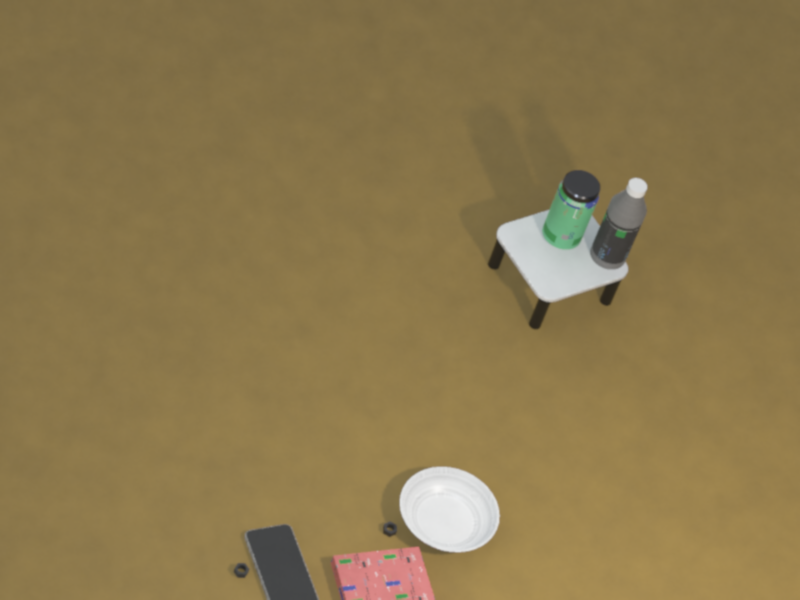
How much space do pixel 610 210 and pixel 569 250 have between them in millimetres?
122

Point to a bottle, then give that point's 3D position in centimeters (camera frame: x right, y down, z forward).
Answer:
(620, 226), at (34.9, -11.6, 441.8)

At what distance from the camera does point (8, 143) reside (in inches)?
177.22

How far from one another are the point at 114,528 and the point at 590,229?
0.970m

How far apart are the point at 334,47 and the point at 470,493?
0.937 meters

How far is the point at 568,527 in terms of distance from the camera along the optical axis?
13.995 feet

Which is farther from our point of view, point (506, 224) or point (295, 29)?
point (295, 29)

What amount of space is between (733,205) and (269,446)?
39.66 inches

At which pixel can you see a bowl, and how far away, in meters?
[449,509], 4.233 meters

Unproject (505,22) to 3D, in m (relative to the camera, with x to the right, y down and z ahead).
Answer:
(0.186, -0.489, 4.925)

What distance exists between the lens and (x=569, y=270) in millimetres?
4479

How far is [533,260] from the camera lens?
4.475 metres

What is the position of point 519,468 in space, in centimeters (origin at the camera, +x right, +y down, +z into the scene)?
(18.5, 26.0, 431.6)

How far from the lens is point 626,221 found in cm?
440.7

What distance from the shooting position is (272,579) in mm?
4080

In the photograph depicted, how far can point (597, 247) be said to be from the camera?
448.0 centimetres

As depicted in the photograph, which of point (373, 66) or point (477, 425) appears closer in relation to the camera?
point (477, 425)

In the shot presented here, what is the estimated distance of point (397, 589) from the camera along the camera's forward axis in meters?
4.100

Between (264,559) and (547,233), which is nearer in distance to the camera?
(264,559)
